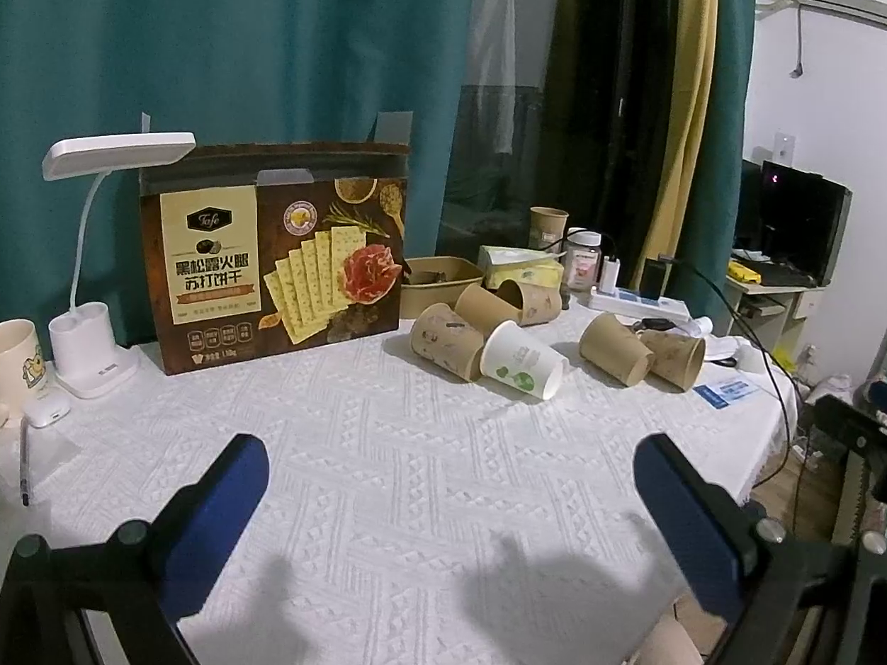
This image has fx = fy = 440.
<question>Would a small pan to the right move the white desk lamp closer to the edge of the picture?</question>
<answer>yes</answer>
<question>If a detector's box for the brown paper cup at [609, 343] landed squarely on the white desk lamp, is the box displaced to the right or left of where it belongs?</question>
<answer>left</answer>
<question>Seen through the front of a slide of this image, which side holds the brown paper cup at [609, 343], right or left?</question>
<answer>right</answer>
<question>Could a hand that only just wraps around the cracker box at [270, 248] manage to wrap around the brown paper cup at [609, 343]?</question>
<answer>yes</answer>
